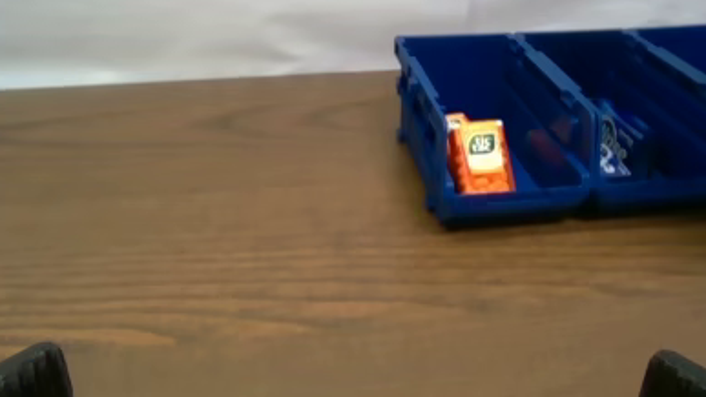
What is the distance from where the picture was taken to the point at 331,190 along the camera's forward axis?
43.8 cm

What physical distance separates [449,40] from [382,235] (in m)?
0.181

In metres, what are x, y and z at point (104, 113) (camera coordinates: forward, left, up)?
(0.538, 0.229, 0.079)

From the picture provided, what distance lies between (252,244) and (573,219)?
0.716ft

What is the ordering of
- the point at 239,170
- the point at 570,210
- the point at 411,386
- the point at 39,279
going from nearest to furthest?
1. the point at 411,386
2. the point at 39,279
3. the point at 570,210
4. the point at 239,170

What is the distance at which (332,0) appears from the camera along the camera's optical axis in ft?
1.870

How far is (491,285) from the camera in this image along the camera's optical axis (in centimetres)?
35.8

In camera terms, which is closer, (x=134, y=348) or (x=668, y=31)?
(x=134, y=348)

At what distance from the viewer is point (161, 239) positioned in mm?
390

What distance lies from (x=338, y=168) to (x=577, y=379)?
0.764ft

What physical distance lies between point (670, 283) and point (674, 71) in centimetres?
16.5

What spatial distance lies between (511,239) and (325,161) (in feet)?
0.521

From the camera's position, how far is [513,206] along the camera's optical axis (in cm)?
38.1

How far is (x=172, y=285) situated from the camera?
1.167 feet

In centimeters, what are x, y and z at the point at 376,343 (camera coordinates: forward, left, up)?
(32.0, -1.3, -7.7)

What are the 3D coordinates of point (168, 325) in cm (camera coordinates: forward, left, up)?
(33.0, 10.2, -7.0)

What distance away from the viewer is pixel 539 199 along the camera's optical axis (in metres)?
0.380

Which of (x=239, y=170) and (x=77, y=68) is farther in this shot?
(x=77, y=68)

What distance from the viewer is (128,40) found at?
0.566 metres

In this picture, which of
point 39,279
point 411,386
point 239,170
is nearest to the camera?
point 411,386

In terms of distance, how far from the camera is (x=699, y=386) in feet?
0.266

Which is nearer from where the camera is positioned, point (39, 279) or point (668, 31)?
point (39, 279)

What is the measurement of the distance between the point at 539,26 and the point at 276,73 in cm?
27.9
